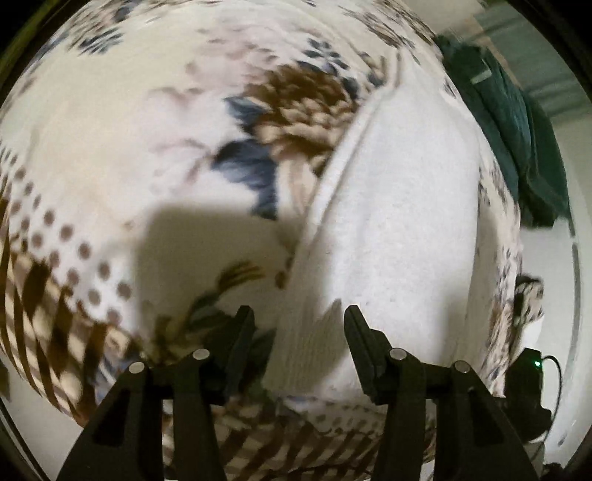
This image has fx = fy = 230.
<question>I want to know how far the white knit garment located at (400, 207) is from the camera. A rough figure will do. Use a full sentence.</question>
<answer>The white knit garment located at (400, 207) appears at a camera distance of 19 centimeters.</answer>
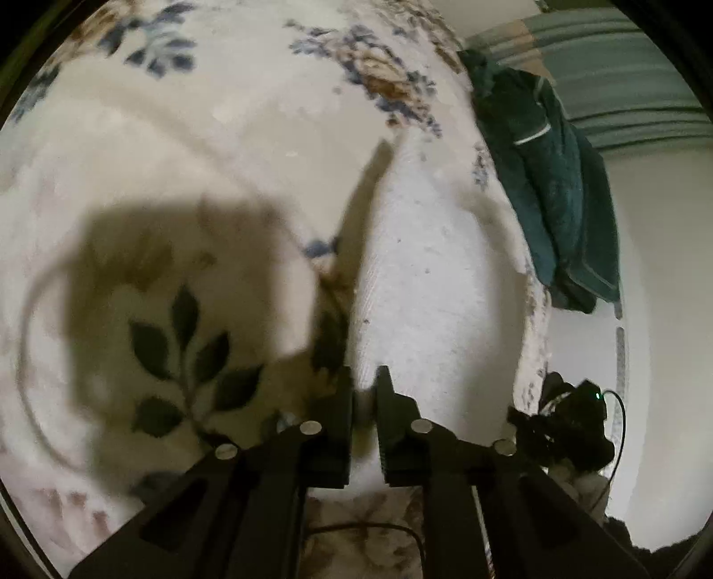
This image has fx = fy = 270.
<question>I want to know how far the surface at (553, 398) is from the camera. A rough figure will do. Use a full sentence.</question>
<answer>The surface at (553, 398) appears at a camera distance of 62 centimeters.</answer>
